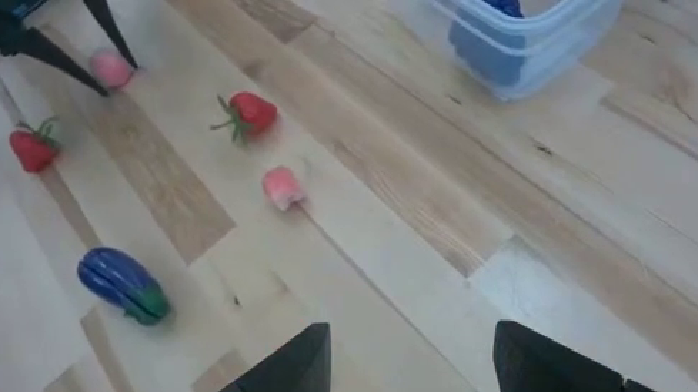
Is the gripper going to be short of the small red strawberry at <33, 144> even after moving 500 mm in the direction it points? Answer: No.
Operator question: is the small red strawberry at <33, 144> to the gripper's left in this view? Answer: Yes.
